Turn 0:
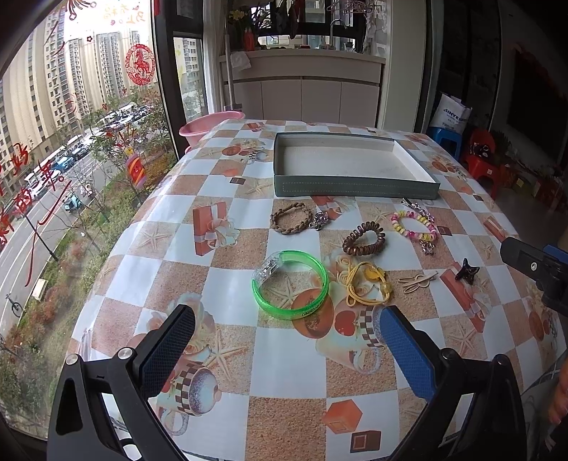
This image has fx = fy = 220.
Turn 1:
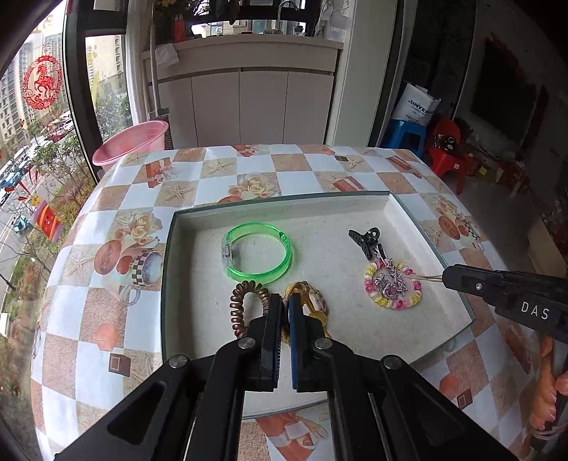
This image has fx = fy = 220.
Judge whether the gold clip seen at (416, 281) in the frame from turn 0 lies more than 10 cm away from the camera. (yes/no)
yes
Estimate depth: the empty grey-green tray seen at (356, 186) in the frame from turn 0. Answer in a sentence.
The empty grey-green tray seen at (356, 186) in the frame from turn 0 has a depth from the camera of 32.2 cm.
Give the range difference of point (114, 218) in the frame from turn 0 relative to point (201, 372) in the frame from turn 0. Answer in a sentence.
Point (114, 218) in the frame from turn 0 is more remote from the camera than point (201, 372) in the frame from turn 0 by 62.8 cm.
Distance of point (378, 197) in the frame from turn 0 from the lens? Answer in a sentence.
The range from the camera to point (378, 197) in the frame from turn 0 is 33.6 cm.
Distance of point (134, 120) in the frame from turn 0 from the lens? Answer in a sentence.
The distance between the lens and point (134, 120) in the frame from turn 0 is 79.2 cm.
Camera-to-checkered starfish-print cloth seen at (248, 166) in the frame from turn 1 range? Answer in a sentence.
The scene depth at the checkered starfish-print cloth seen at (248, 166) in the frame from turn 1 is 36.6 cm.
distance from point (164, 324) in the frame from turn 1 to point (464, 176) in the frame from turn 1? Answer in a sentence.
Going straight from point (164, 324) in the frame from turn 1 to point (464, 176) in the frame from turn 1 covers 217.7 cm.
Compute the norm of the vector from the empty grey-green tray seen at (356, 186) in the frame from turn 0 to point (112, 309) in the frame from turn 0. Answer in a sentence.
The 3D distance between the empty grey-green tray seen at (356, 186) in the frame from turn 0 and point (112, 309) in the frame from turn 0 comes to 36.8 cm.
